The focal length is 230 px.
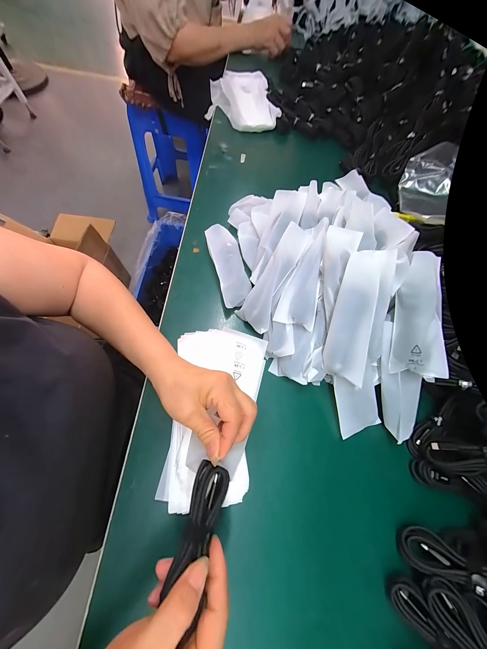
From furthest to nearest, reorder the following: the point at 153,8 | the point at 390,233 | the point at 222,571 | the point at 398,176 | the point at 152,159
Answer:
1. the point at 152,159
2. the point at 153,8
3. the point at 398,176
4. the point at 390,233
5. the point at 222,571

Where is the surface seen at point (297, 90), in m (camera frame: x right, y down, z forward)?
(0.130, -0.565, 0.549)

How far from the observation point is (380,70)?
54.4 centimetres

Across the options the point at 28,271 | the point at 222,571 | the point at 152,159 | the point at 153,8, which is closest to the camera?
the point at 222,571

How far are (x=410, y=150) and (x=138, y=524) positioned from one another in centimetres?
77.3

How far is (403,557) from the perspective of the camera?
268 mm

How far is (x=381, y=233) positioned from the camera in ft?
1.071

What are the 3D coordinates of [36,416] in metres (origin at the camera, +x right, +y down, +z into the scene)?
(-0.155, 0.069, 0.171)

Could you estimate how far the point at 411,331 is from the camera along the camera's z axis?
28.5cm

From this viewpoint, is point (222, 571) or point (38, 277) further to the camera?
point (38, 277)

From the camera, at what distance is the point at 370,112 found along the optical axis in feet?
1.780

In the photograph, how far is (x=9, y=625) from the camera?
0.148 meters

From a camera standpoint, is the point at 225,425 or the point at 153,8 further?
the point at 153,8

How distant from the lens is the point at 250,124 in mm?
522

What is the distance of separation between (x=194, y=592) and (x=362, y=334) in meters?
0.279

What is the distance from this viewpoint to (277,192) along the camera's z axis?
36.2 cm

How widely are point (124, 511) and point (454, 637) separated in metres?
0.352

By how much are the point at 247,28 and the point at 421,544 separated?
1.103 m

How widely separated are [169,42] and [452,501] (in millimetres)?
1084

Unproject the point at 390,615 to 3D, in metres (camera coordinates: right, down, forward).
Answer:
(0.160, 0.317, 0.248)

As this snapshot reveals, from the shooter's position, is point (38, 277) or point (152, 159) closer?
point (38, 277)

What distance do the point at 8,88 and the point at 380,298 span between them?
236.6 centimetres

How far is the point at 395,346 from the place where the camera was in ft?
0.982
